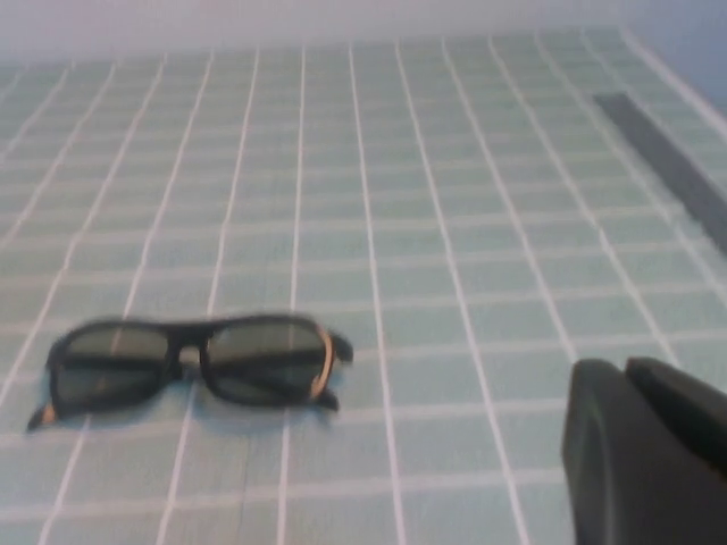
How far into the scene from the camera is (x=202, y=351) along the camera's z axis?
351 mm

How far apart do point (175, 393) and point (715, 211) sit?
1.269 feet

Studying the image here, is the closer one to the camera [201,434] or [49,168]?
[201,434]

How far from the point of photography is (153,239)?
1.613ft

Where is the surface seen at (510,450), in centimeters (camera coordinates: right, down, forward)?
(7.2, 7.8, 33.2)

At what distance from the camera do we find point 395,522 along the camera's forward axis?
0.992ft

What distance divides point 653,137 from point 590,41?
247 mm

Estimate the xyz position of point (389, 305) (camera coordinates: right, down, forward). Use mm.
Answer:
(17, 12, 422)

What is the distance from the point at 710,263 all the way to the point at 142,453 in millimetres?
359

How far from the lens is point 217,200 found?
532 mm

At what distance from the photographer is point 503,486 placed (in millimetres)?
315

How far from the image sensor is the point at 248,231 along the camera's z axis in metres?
0.496

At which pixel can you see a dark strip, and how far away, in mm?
(665, 153), 565 mm

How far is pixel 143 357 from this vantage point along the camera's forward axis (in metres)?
0.360

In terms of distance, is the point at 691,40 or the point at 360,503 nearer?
the point at 360,503

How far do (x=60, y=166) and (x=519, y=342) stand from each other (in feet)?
1.357

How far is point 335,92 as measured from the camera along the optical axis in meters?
0.695

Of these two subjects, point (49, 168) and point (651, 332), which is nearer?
point (651, 332)
